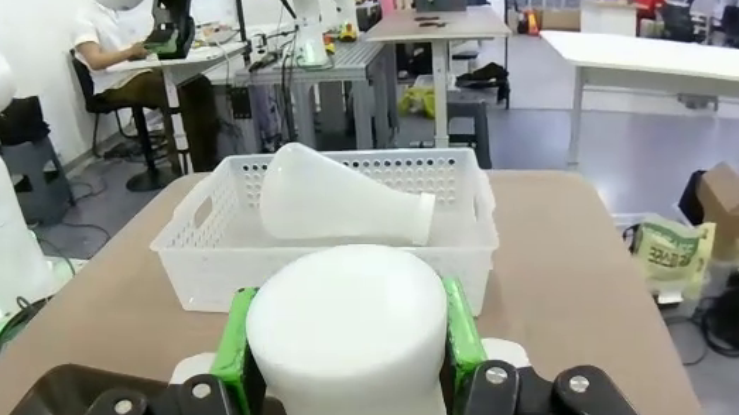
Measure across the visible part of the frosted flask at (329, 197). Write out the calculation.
True size ≈ 16.7 cm
Endpoints: (261, 187), (432, 213)
Size in the image = √((432 - 261)² + (213 - 187)²) = 173 px
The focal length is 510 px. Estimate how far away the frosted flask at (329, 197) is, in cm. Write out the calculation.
Distance from the camera = focal length × true size / size in the image = 510 × 16.7 / 173 = 49.2 cm
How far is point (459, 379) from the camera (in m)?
0.106
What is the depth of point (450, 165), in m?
0.549
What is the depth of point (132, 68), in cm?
223.2
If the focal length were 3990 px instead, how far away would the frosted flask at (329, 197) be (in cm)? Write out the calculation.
Distance from the camera = focal length × true size / size in the image = 3990 × 16.7 / 173 = 385.2 cm
